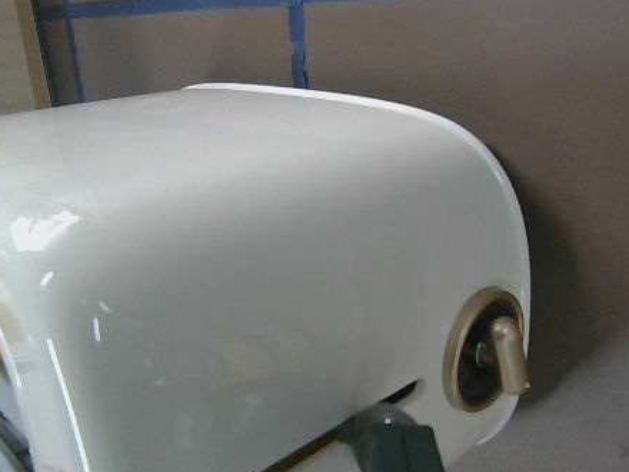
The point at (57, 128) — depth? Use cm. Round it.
About 22 cm.
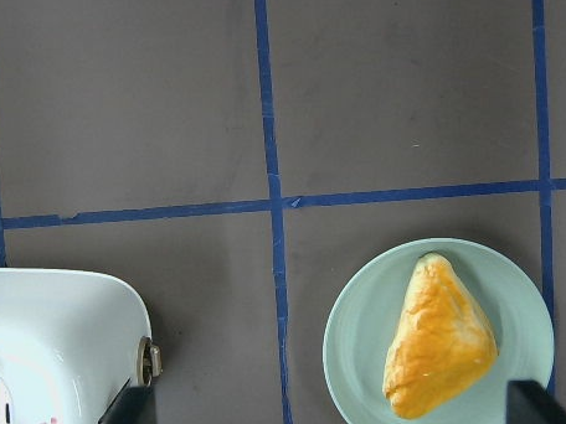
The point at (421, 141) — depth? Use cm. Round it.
About 50 cm.
